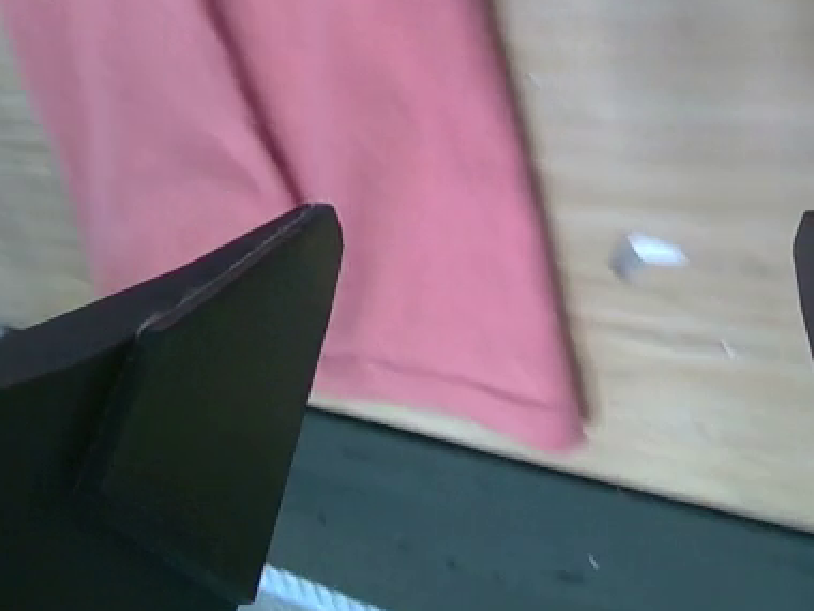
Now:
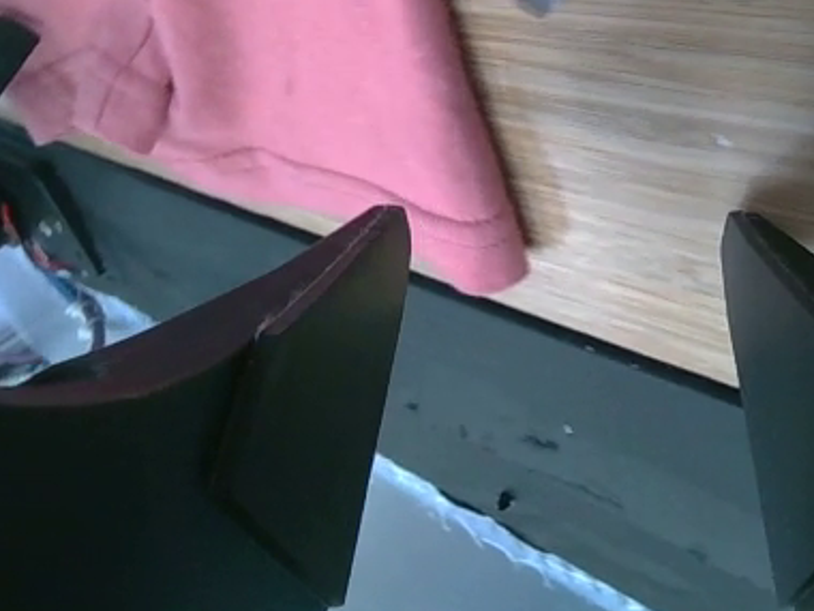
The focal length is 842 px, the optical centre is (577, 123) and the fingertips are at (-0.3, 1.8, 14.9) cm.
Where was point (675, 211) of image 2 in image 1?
[698, 394]
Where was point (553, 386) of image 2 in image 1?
[584, 529]
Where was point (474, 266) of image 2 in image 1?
[537, 434]
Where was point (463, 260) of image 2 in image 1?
[531, 429]
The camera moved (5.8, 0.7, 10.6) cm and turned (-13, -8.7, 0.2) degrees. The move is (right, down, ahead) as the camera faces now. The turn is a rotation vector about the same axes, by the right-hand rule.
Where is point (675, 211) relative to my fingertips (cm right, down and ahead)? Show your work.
Same point in image 1: (698, 394)
Lens distortion: small
Without the rotation = (698, 394) rotated by (13, 8.7, -0.2) degrees = (825, 199)
Parallax in x = 825 − 675 = 150 px
Pixels from centre = 825 − 577 = 248 px
Depth = (focal length × move right − pixels from centre × move ahead) / parallax = (842 × 5.8 − 248 × 10.6) / 150 = (4883.6 − 2628.8) / 150 = 2254.8 / 150 = 15.0 cm
Right of the camera = (x − centre x) × depth / focal length = (675 − 577) × 15.0 / 842 = 1.7 cm
Down from the camera = (y − centre y) × depth / focal length = (211 − 123) × 15.0 / 842 = 1.6 cm
Offset = (right, down, depth) − fingertips = (1.7, 1.6, 15.0) − (-0.3, 1.8, 14.9) = (2.0, -0.2, 0.1) cm
Between the fingers? maybe
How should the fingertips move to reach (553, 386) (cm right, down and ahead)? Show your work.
Same point in image 1: (584, 529)
Lens distortion: small
Without the rotation = (584, 529) rotated by (13, 8.7, -0.2) degrees = (709, 316)
Parallax in x = 709 − 553 = 156 px
Pixels from centre = 709 − 577 = 132 px
Depth = (focal length × move right − pixels from centre × move ahead) / parallax = (842 × 5.8 − 132 × 10.6) / 156 = (4883.6 − 1399.2) / 156 = 3484.4 / 156 = 22.3 cm
Right of the camera = (x − centre x) × depth / focal length = (553 − 577) × 22.3 / 842 = -0.6 cm
Down from the camera = (y − centre y) × depth / focal length = (386 − 123) × 22.3 / 842 = 7.0 cm
Offset = (right, down, depth) − fingertips = (-0.6, 7.0, 22.3) − (-0.3, 1.8, 14.9) = (-0.3, 5.2, 7.4) cm
Between the fingers? no
